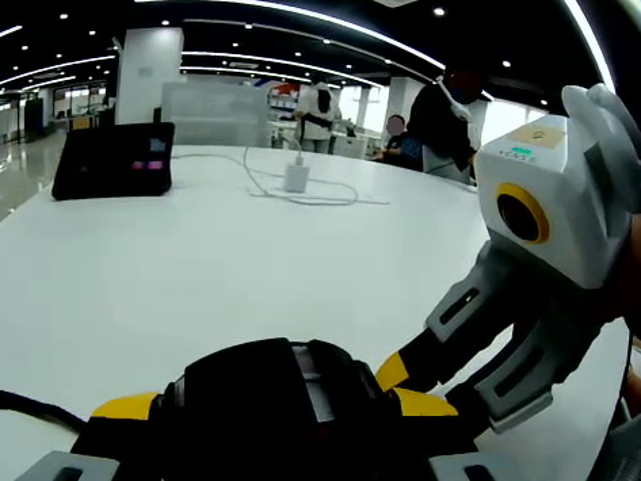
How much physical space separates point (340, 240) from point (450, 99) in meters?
1.329

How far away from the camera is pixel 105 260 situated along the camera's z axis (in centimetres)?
24.0

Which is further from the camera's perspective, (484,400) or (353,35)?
(353,35)

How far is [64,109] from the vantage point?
335.7 cm

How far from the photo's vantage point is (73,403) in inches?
4.05

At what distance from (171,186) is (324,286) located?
35.9 centimetres

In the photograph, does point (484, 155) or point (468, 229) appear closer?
point (484, 155)

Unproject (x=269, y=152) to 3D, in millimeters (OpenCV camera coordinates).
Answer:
(-181, -324, 1001)

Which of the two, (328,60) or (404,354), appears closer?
(404,354)

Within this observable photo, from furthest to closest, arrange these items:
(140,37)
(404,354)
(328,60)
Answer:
(328,60) > (140,37) > (404,354)

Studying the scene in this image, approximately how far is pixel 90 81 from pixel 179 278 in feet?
20.075

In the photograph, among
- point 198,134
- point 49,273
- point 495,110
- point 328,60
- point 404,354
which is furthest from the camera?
point 328,60

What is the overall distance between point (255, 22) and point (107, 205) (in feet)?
15.326

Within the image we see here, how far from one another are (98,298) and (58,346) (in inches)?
2.49

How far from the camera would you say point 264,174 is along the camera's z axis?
2.221 ft

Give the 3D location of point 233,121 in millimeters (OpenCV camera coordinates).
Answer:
(-350, -510, 1098)

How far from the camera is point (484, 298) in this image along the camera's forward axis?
12.8 centimetres

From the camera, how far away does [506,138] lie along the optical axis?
9.3 centimetres

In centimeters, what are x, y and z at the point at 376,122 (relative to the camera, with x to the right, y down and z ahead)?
(124.5, -253.8, 575.9)

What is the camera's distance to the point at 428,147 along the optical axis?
1.402 metres

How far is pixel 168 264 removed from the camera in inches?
10.29

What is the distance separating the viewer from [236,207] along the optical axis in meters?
0.439

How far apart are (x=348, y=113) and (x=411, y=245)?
6037 millimetres
